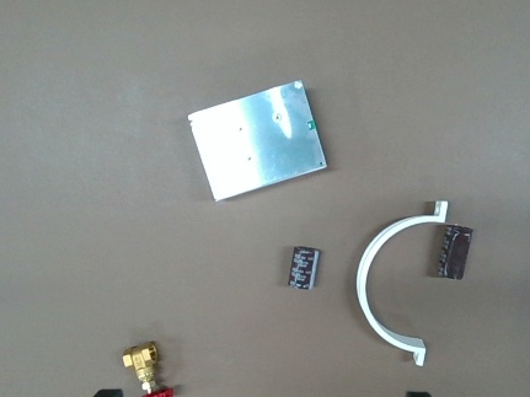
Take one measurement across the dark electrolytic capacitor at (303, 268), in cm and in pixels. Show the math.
Actual span: about 4.8 cm
Opposite edges: (300, 288), (307, 248)
Span in the image = sqrt((307 - 300)^2 + (288 - 248)^2) = 41 px
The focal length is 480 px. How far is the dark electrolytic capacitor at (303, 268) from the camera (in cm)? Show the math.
Depth = focal length * actual span / span in the image = 480 * 4.8 / 41 = 56.2 cm
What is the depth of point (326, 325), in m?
0.59
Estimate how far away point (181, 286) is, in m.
0.58
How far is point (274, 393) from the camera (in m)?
0.60
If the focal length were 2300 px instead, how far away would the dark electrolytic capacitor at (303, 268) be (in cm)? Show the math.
Depth = focal length * actual span / span in the image = 2300 * 4.8 / 41 = 269.3 cm
